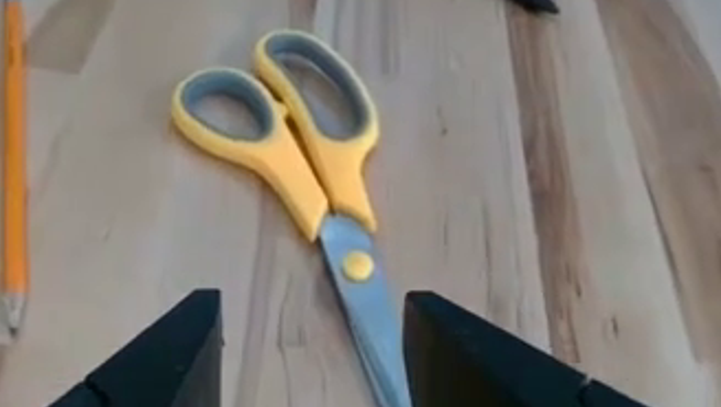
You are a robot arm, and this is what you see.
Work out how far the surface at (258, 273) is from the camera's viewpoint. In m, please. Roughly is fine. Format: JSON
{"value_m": 0.23}

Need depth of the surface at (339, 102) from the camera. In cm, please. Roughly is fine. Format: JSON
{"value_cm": 29}

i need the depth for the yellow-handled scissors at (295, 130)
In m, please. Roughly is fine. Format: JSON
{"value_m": 0.27}

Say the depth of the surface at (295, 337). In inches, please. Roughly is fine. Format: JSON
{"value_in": 9}

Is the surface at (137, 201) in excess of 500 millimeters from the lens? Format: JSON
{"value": false}

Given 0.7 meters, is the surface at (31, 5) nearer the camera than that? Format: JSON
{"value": true}

